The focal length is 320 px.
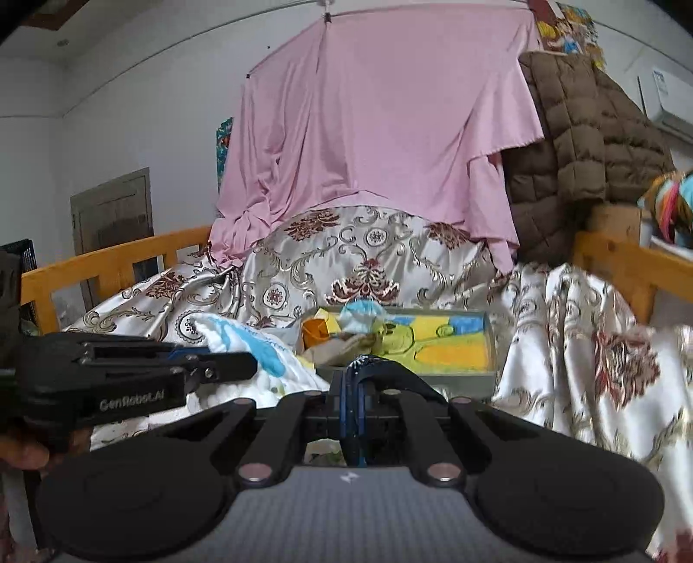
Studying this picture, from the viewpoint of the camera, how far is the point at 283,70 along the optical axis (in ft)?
3.558

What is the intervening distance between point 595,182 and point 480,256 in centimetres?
34.1

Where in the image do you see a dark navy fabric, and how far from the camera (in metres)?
(386, 372), 0.128 metres

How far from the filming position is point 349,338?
1.457ft

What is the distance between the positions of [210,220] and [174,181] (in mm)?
317

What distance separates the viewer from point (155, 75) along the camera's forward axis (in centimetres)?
119.0

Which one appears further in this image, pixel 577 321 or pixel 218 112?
pixel 218 112

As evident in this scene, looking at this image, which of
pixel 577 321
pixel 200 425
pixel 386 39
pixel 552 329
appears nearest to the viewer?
pixel 200 425

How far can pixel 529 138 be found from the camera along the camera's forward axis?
2.176 feet

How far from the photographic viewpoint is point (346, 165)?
108.1 cm

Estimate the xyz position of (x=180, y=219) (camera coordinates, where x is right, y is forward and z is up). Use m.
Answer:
(-0.845, 1.405, 0.405)

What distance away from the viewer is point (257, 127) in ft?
3.769

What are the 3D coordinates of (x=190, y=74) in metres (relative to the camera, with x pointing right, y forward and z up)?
(-0.809, 1.168, 1.142)

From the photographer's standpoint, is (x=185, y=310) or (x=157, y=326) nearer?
(x=157, y=326)

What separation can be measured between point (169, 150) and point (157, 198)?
0.851 ft

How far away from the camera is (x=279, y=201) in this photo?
113.9 centimetres

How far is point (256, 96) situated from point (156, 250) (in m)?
0.822

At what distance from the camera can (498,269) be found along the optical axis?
734mm
